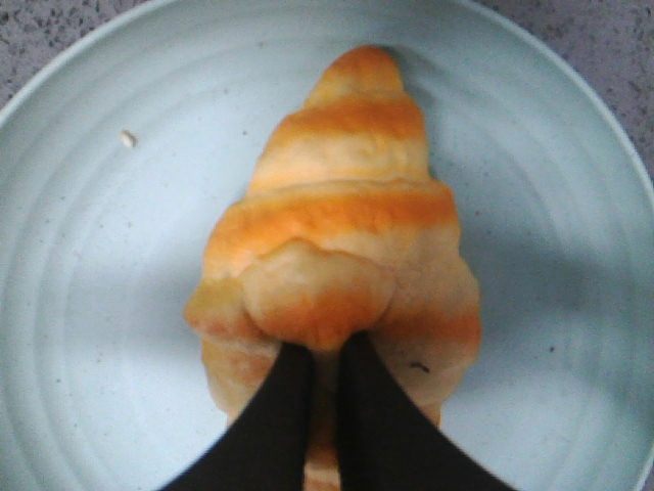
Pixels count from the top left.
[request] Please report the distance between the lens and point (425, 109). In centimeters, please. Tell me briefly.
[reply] The distance between the lens and point (425, 109) is 14.9 cm.
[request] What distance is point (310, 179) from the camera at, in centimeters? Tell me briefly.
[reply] Looking through the camera, point (310, 179) is about 11.5 cm away.
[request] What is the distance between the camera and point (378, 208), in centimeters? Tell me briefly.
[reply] The scene depth at point (378, 208) is 11.1 cm.
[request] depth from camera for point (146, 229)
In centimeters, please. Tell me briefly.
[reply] The distance between the lens and point (146, 229) is 14.4 cm.
